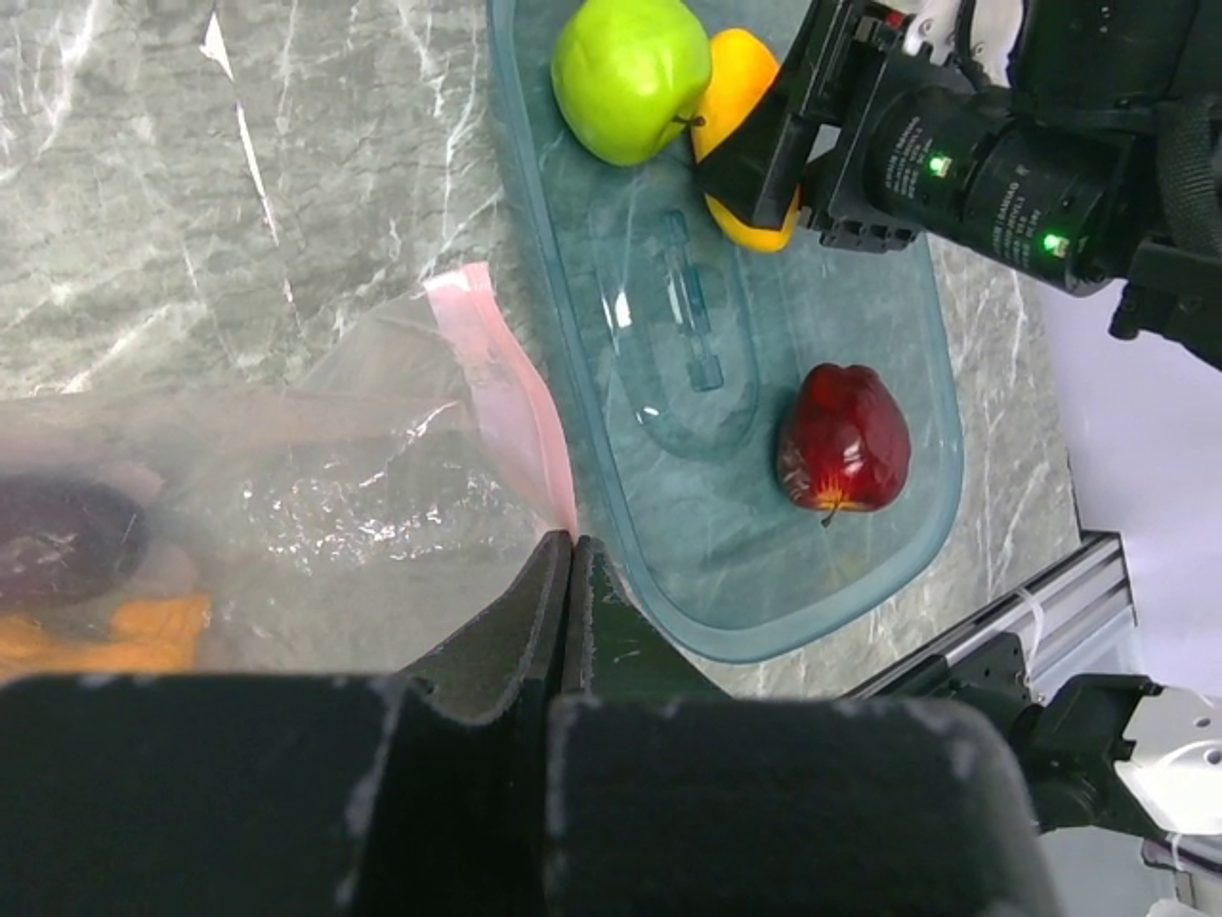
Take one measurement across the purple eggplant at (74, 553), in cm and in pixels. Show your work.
Real size ≈ 4.6 cm
Edge pixels: (74, 480), (74, 602)
Size in the image = 602 - 480 = 122 px
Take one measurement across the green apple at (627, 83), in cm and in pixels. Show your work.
Real size ≈ 7.5 cm
Edge pixels: (552, 83), (707, 83)
Size in the image = 707 - 552 = 155 px
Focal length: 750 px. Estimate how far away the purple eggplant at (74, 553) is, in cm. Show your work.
Depth = focal length · real size / size in the image = 750 · 4.6 / 122 = 28.3 cm
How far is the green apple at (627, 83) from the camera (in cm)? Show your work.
Depth = focal length · real size / size in the image = 750 · 7.5 / 155 = 36.3 cm
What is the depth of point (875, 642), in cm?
51.9
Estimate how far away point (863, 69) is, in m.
0.313
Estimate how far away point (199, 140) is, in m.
0.310
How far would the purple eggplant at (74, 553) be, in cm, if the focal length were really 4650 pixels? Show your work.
Depth = focal length · real size / size in the image = 4650 · 4.6 / 122 = 175.3 cm
